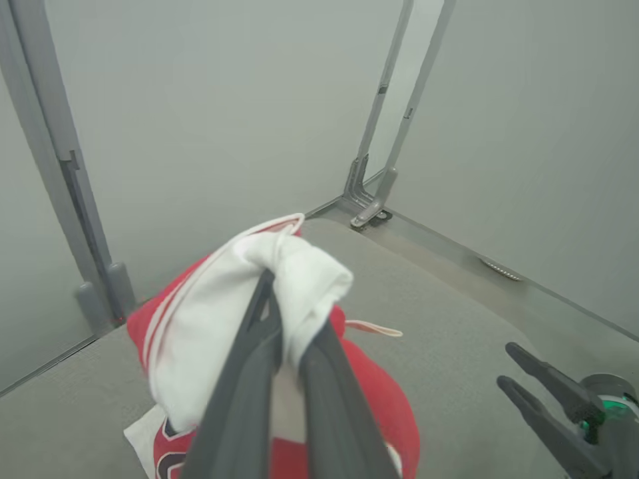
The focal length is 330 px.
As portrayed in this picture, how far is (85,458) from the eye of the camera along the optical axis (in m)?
0.286

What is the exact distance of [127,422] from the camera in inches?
12.67

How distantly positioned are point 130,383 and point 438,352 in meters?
0.433

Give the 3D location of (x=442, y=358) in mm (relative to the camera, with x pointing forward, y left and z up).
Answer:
(505, -187, -182)

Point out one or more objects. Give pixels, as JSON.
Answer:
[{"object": "garment", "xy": [212, 319]}]

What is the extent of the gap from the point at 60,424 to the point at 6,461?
2.05 inches

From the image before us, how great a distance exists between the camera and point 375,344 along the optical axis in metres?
0.488

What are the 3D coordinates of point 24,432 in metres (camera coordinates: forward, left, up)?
(0.292, 0.303, -0.199)

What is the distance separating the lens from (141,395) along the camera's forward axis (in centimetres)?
34.9

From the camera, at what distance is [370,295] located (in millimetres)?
544

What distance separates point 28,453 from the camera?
27.8 centimetres

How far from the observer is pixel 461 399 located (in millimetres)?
461

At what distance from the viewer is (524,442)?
1.409ft

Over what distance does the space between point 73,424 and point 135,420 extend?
0.208ft
